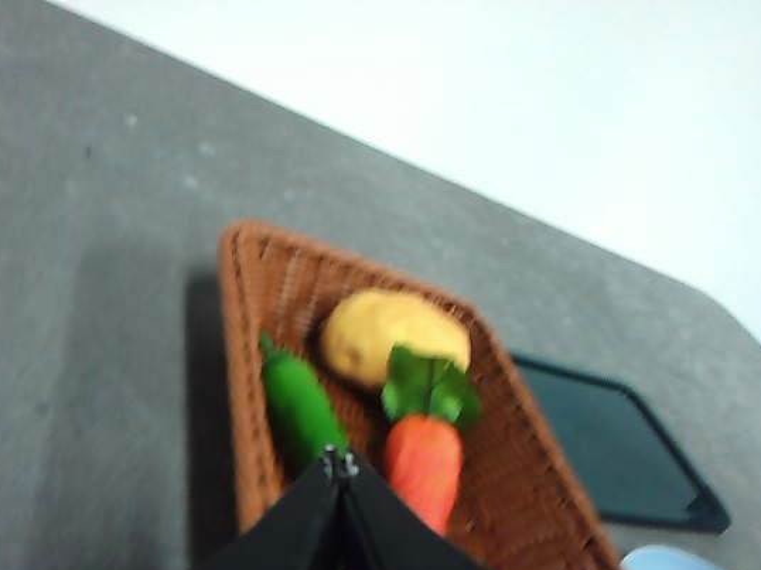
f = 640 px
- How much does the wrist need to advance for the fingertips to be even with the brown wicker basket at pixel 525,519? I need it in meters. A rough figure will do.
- 0.17 meters
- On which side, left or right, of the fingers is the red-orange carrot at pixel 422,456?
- right
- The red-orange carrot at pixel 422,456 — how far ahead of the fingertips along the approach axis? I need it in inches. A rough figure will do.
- 6 inches
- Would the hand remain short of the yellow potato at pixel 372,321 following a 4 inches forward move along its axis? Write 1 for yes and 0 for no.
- 1
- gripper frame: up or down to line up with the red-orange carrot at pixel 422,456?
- down
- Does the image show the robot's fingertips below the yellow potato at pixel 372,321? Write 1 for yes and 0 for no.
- 1
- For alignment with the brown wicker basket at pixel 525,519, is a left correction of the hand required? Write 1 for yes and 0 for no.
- 0
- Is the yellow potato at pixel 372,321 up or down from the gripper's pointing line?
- down
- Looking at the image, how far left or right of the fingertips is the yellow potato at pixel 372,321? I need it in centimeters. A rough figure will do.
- right 2 centimeters
